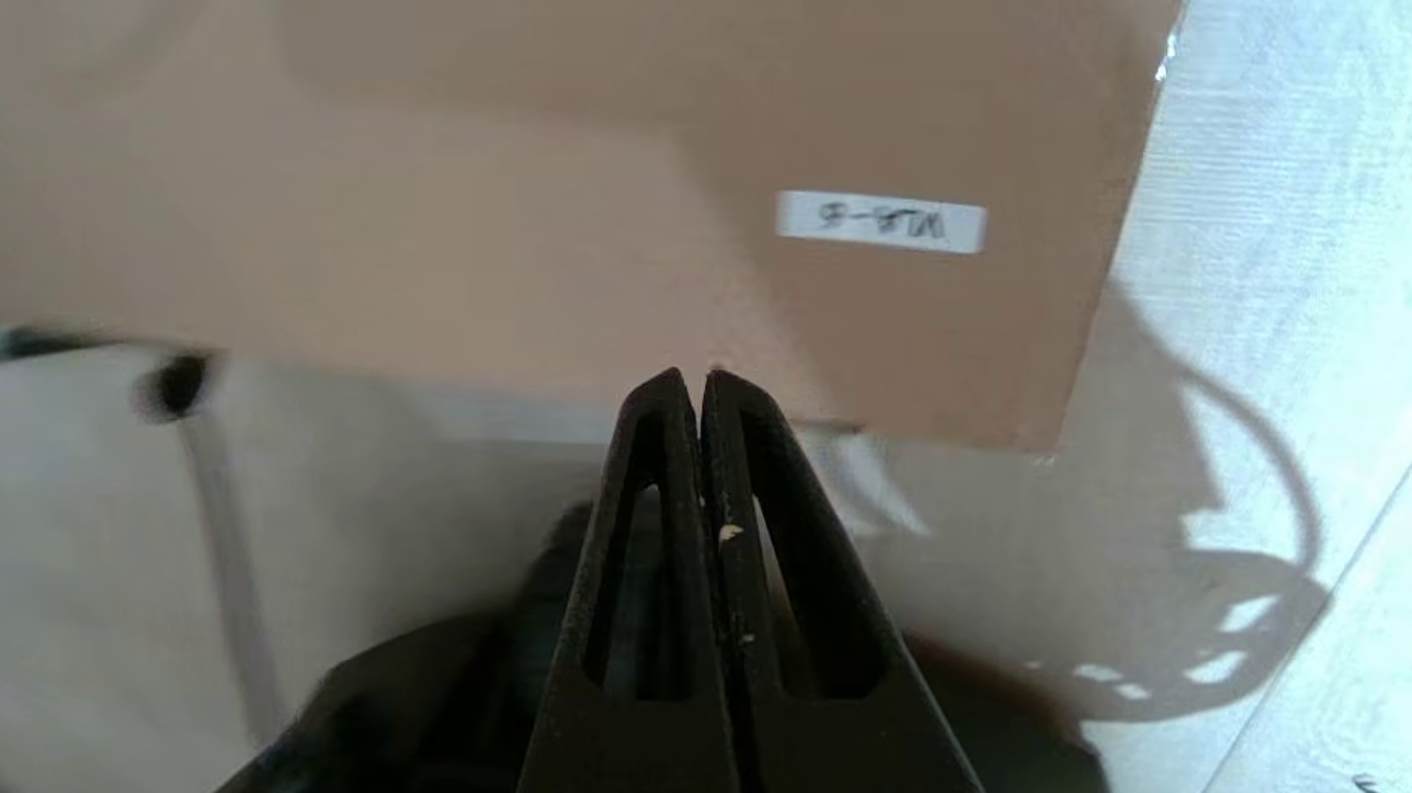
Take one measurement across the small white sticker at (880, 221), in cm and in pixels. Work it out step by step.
True span ≈ 4.5 cm
Opposite edges: (776, 211), (987, 232)
Span in pixels = √((987 - 776)² + (232 - 211)²) = 212 px
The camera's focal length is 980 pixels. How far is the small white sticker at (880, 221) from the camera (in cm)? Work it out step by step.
Distance from the camera = focal length · true span / span in pixels = 980 · 4.5 / 212 = 20.8 cm
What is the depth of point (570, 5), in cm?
20.0
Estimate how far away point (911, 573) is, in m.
0.505
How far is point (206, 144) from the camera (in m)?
0.240
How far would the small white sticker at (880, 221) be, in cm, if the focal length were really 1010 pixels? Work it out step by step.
Distance from the camera = focal length · true span / span in pixels = 1010 · 4.5 / 212 = 21.4 cm
